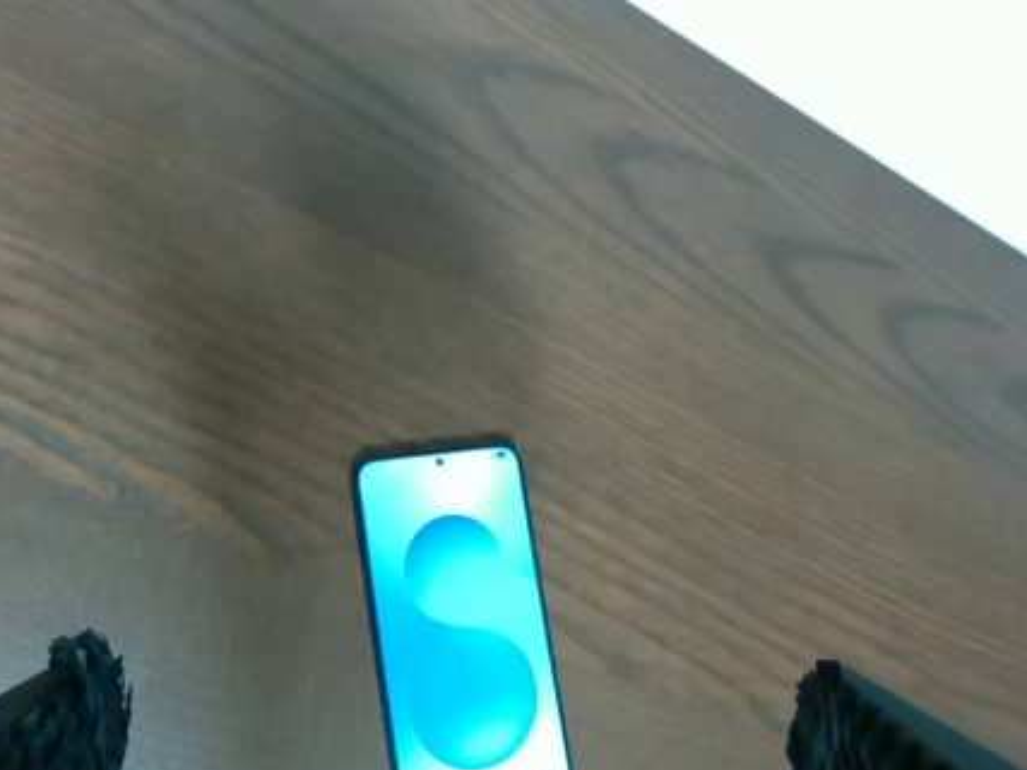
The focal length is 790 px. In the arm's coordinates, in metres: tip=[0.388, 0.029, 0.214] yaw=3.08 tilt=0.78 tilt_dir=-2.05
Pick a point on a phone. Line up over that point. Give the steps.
Phone: pixel (443, 516)
Going straight down, the gripper lands at: (234, 655)
Gap right in the picture ≈ 0.080 m
Gap up in the picture ≈ 0.056 m
Picture right, in the arm's axes = (cos(yaw), sin(yaw)) = (cos(3.08), sin(3.08)) = (-0.998, 0.062)
Picture up, in the arm's axes = (-sin(yaw), cos(yaw)) = (-0.062, -0.998)
Move = gap right × picture right + gap up × picture up = 0.080 × (-0.998, 0.062) + 0.056 × (-0.062, -0.998) = (-0.083, -0.051) m
New position = tip + move = (0.388, 0.029) + (-0.083, -0.051) = (0.305, -0.022) m
Length of the move = √((-0.083)² + (-0.051)²) = 0.097 m
Lined up to begin with (within 0.02 m)? 0.097 ≥ 0.02, so no
